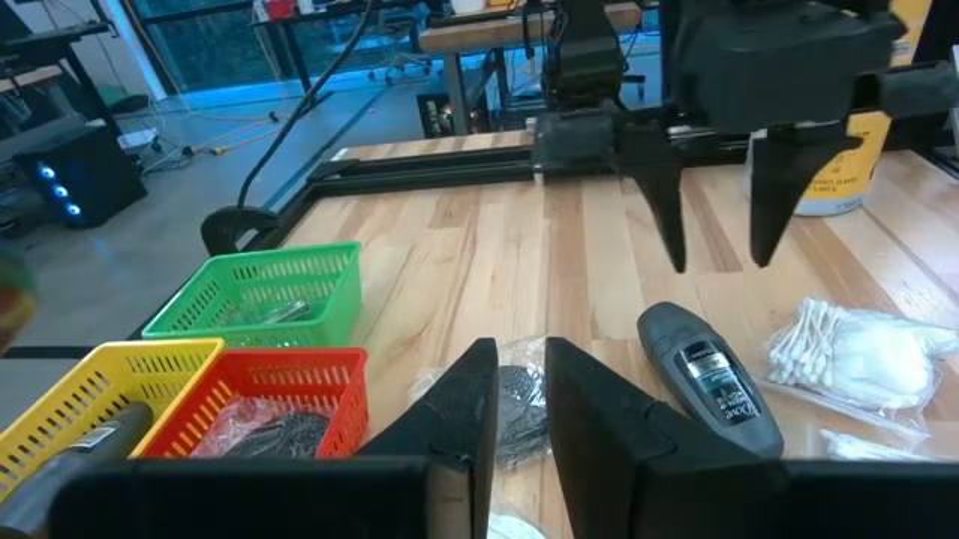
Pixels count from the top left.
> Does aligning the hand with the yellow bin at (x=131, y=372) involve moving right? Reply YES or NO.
NO
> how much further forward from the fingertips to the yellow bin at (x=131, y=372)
0.223 metres
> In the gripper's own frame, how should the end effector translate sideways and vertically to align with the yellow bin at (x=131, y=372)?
left 0.280 metres, down 0.140 metres
